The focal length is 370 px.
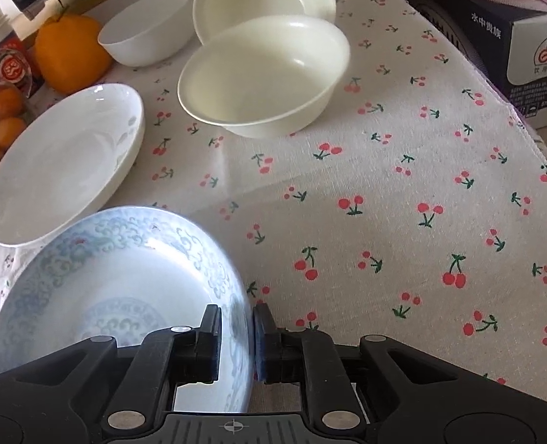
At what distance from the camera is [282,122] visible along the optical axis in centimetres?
20.4

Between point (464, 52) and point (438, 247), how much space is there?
519 mm

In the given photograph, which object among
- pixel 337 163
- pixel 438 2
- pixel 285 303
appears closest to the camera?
pixel 285 303

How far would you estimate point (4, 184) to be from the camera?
10.96 inches

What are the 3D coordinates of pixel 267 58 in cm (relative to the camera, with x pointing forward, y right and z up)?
(26.0, -0.2, 12.4)

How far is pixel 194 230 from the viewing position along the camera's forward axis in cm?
16.3

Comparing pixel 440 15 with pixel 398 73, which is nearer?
pixel 398 73

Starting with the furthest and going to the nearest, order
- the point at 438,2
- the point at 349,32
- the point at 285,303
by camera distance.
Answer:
the point at 438,2, the point at 349,32, the point at 285,303

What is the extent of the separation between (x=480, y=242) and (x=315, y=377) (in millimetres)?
138

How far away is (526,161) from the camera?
0.179m

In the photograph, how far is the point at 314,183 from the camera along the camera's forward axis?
214 mm

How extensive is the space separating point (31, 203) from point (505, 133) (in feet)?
1.249

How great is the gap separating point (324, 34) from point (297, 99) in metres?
0.052

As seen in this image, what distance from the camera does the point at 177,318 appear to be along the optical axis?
0.542 feet

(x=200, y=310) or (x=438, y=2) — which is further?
(x=438, y=2)

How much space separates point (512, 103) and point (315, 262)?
522mm

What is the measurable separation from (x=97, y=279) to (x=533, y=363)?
233 mm

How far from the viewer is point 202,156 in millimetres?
252

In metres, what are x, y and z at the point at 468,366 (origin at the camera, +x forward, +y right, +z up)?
(0.140, 0.090, -0.065)

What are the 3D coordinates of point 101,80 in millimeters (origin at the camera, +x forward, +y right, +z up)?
(367, -196, 166)

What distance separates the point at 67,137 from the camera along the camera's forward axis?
0.312 meters

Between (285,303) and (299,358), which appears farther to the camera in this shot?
(285,303)

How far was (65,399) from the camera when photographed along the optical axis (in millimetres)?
55
